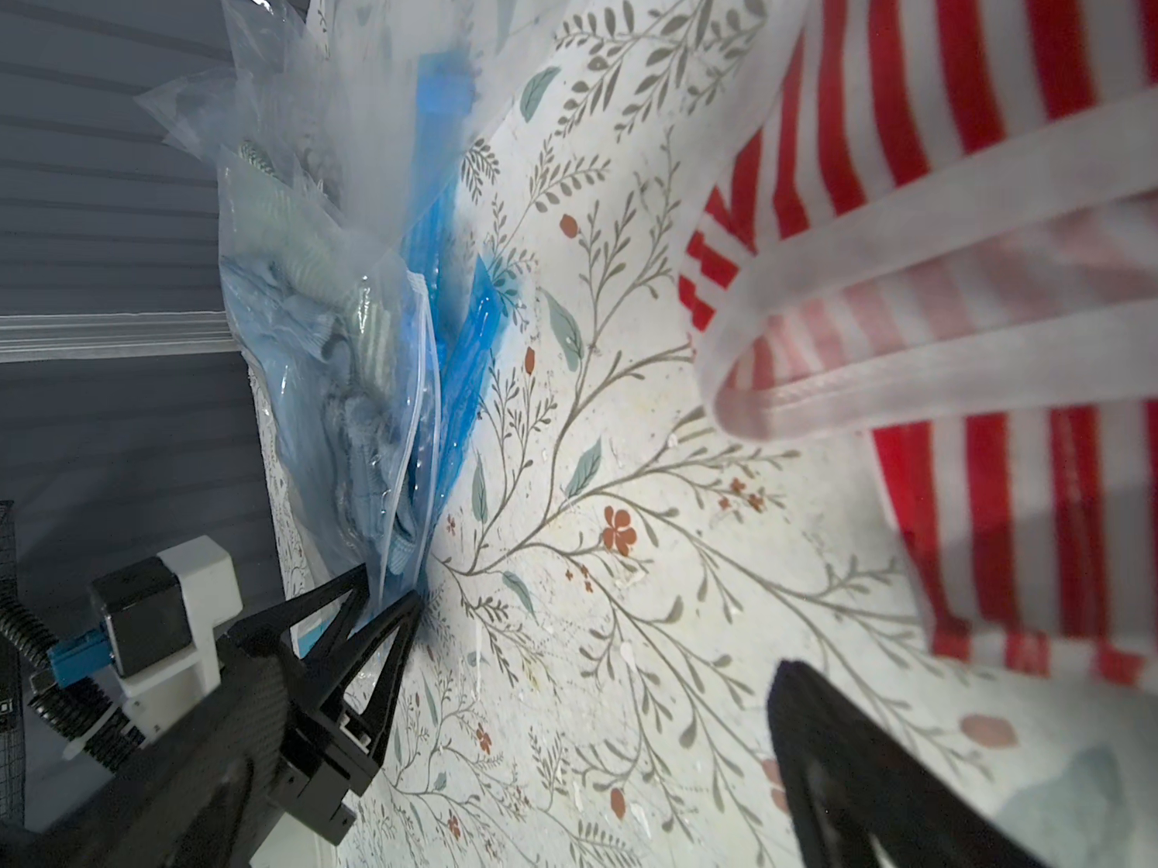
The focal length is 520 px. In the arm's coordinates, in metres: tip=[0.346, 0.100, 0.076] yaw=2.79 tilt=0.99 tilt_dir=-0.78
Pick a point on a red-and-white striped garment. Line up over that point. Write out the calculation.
Red-and-white striped garment: pixel (1017, 60)
Going straight down, the gripper lands at: (747, 589)
Offset right in the picture: about 0.047 m
Offset up in the picture: about 0.099 m
Picture right, in the arm's axes = (cos(yaw), sin(yaw)) = (cos(2.79), sin(2.79)) = (-0.939, 0.344)
Picture up, in the arm's axes = (-sin(yaw), cos(yaw)) = (-0.344, -0.939)
Move = offset right * picture right + offset up * picture up = 0.047 * (-0.939, 0.344) + 0.099 * (-0.344, -0.939) = (-0.078, -0.077) m
Target = tip + move = (0.346, 0.100) + (-0.078, -0.077) = (0.268, 0.023) m
Distance to move = sqrt((-0.078)^2 + (-0.077)^2) = 0.110 m
Lined up to begin with (within 0.02 m)? 0.110 >= 0.02, so no
